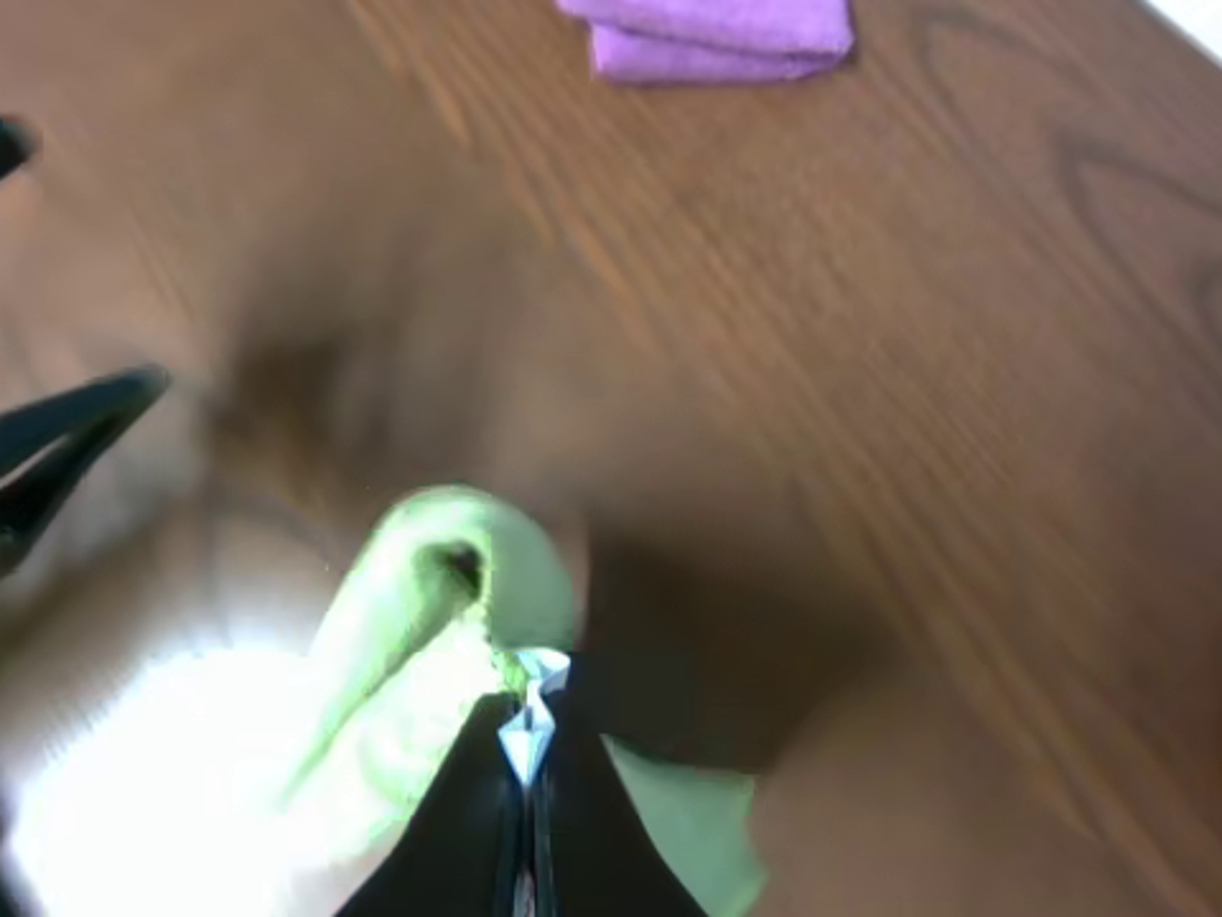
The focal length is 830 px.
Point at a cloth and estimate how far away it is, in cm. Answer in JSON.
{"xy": [772, 39], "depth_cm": 42.0}
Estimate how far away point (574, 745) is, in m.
0.082
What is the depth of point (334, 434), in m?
0.410
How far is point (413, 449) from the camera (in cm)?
40.7
